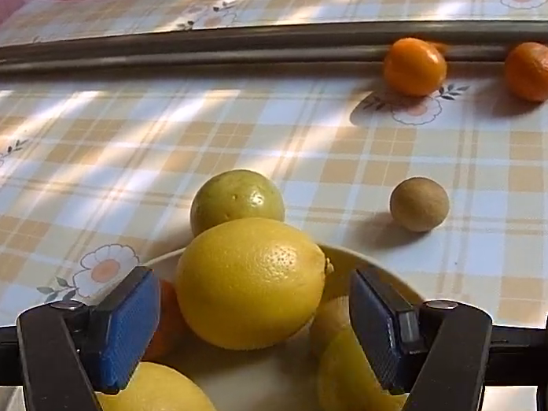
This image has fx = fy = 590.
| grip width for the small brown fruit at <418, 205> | 3.0 cm |
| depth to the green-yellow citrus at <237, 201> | 28.1 cm |
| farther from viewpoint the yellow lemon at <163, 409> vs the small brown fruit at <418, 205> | the small brown fruit |
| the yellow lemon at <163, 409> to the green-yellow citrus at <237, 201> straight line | 11.6 cm |
